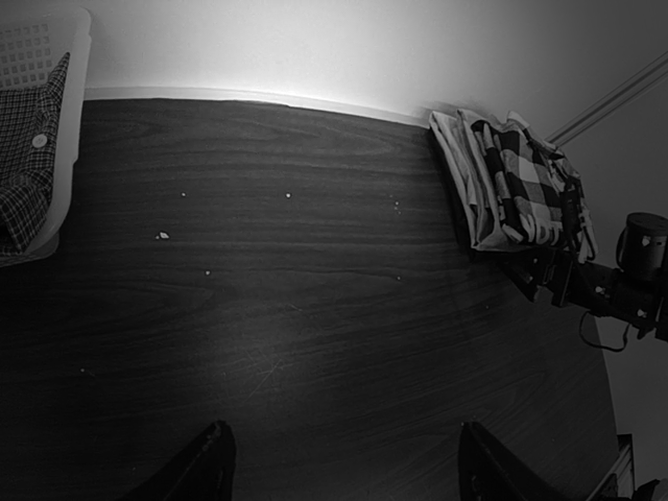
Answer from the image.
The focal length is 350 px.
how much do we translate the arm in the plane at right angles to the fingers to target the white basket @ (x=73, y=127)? 19.5 centimetres left and 9.7 centimetres up in the gripper frame.
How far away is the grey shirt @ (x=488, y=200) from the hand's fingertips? That's about 40.7 centimetres.
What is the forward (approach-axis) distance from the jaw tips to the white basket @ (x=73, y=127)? 14.6 centimetres in the pointing direction.
